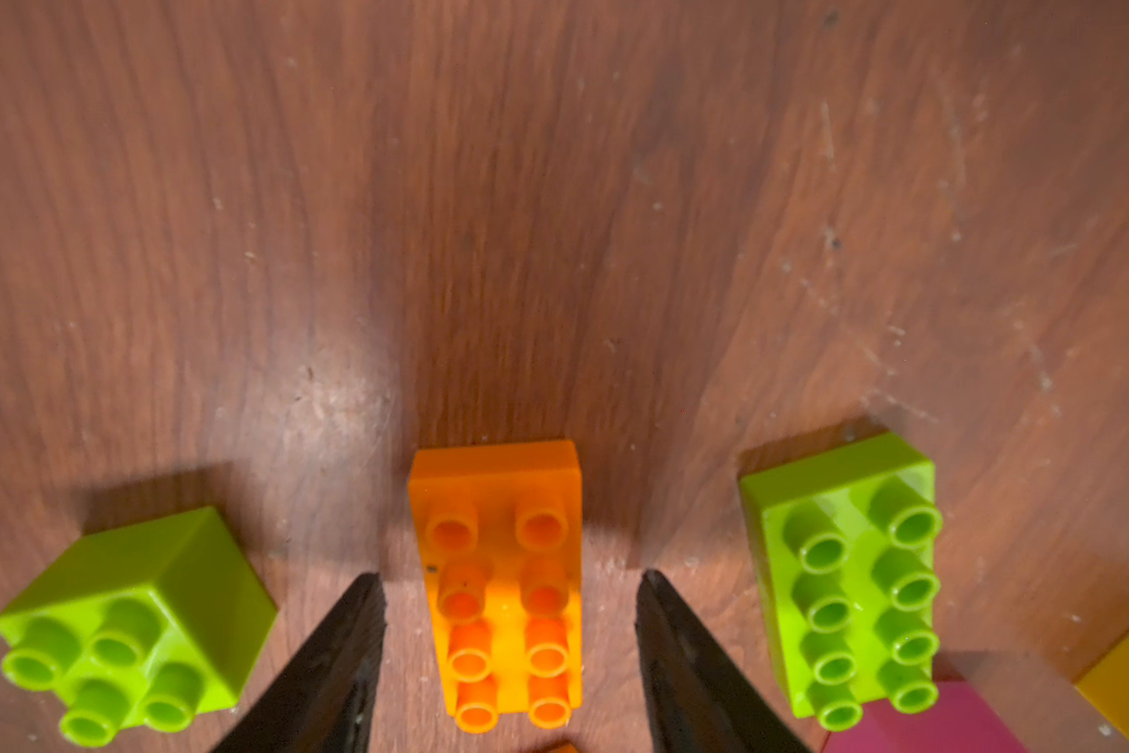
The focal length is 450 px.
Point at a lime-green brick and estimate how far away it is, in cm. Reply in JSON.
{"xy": [839, 512], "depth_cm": 8.6}
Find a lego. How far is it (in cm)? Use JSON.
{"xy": [497, 512], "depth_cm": 7.9}
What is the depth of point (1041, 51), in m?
0.068
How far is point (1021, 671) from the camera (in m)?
0.119
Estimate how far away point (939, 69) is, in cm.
6.8
